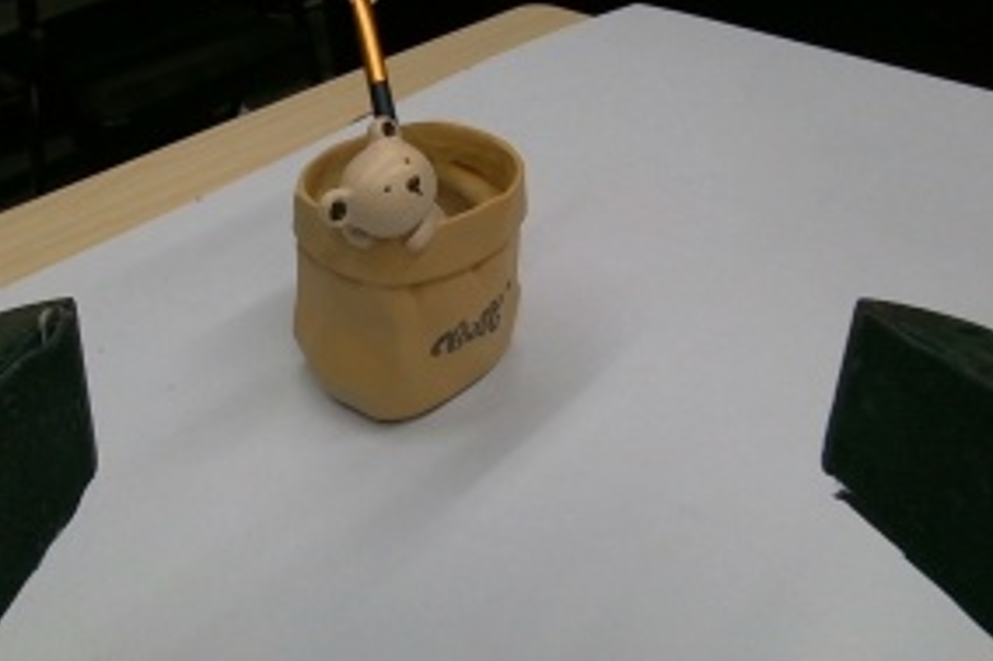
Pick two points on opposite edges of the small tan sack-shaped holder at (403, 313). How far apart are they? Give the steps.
Actual span ≈ 7.3 cm
Edges: (298, 271), (515, 271)
Span in pixels = 515 - 298 = 217 px
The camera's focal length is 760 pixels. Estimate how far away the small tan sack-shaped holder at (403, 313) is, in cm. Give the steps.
Distance = focal length × actual span / span in pixels = 760 × 7.3 / 217 = 25.6 cm
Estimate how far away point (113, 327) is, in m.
0.315
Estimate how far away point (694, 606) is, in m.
0.214
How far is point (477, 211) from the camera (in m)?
0.232
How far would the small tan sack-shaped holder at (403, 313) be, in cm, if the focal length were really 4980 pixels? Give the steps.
Distance = focal length × actual span / span in pixels = 4980 × 7.3 / 217 = 167.5 cm
